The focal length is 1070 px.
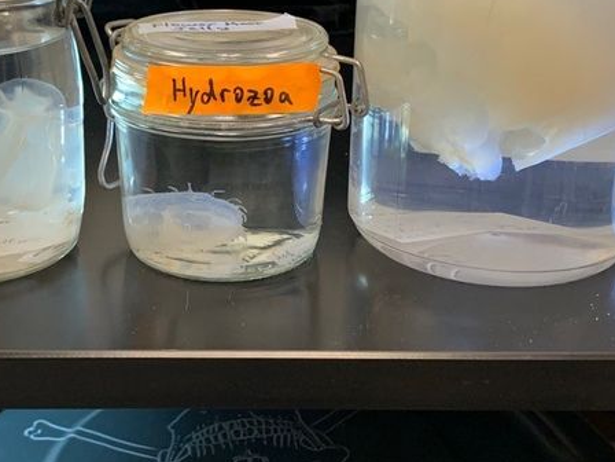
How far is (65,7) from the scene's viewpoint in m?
0.58

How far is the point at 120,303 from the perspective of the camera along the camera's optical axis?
0.56 m

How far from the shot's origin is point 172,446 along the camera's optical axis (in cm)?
79

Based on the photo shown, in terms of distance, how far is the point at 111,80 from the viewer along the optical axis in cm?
60

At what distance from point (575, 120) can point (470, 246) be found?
3.6 inches

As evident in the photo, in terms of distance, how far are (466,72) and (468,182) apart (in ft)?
0.22

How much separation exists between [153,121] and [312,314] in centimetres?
13

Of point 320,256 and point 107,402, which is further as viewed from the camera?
point 320,256

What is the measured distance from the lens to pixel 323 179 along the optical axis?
2.04 ft

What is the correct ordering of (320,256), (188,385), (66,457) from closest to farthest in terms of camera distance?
1. (188,385)
2. (320,256)
3. (66,457)

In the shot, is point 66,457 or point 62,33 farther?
point 66,457

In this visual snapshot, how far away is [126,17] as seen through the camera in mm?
1083

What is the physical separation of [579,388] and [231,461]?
1.06 ft

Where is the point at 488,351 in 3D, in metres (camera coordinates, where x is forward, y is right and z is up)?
(0.52, 0.09, -0.06)

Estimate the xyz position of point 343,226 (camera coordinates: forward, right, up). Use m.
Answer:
(0.68, 0.02, 0.00)

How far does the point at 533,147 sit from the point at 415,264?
0.31ft

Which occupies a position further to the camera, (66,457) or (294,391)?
(66,457)

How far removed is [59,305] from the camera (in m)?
0.55

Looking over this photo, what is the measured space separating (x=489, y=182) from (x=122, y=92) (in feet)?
0.69

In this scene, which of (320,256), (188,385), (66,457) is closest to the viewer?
(188,385)

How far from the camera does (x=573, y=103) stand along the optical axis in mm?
572

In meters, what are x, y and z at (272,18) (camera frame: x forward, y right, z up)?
(0.61, -0.02, 0.12)

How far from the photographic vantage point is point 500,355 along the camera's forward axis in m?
0.52
